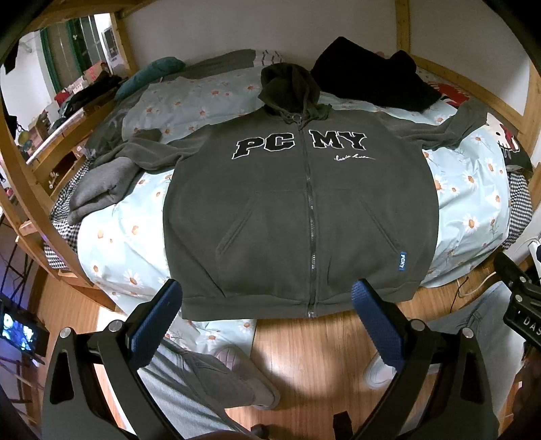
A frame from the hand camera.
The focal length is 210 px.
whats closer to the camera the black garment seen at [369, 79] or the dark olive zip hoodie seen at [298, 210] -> the dark olive zip hoodie
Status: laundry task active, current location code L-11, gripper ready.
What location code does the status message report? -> The reported location code is L-11.
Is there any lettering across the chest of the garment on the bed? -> Yes, there are large letters across its chest.
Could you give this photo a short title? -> Zip hoodie spread out on a bed
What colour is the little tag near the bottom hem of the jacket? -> The little tag is blue.
